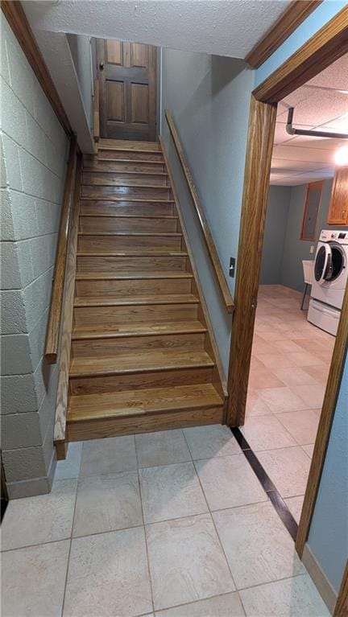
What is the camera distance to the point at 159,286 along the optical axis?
8.64 feet

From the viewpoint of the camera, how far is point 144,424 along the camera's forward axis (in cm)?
195

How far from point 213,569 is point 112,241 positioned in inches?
98.1

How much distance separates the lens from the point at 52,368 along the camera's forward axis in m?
1.68

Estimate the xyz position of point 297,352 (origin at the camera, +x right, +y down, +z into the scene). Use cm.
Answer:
(133, 47, 323)

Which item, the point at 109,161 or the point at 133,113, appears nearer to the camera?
the point at 109,161

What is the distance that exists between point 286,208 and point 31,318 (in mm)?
5978

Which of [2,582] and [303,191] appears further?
[303,191]

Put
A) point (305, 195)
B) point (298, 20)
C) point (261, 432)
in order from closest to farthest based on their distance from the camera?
point (298, 20) < point (261, 432) < point (305, 195)

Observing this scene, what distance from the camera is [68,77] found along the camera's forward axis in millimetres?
1642

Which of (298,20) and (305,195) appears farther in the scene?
(305,195)

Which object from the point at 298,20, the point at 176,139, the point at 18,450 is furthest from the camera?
the point at 176,139

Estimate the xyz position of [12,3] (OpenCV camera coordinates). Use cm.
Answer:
(-55, -104, 103)

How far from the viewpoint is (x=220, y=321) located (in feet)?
7.03

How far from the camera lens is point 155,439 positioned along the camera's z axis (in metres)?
1.90

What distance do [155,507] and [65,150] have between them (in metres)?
2.57

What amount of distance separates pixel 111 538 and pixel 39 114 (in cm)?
206

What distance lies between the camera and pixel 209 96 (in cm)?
223

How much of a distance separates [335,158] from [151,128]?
2.67m

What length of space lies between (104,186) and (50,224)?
5.59ft

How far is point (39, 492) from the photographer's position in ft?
4.95

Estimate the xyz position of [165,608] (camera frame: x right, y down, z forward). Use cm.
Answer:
(-3, 108, 109)

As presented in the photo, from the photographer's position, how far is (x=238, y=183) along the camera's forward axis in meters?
1.77
